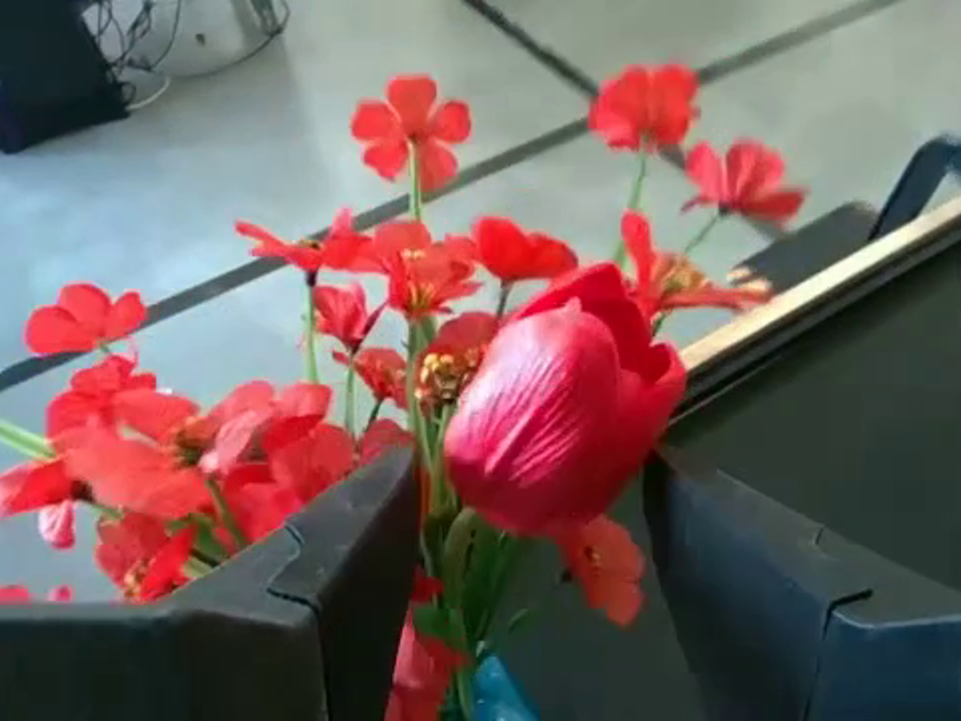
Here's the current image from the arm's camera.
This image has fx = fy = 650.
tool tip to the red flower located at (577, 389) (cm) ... 2.1
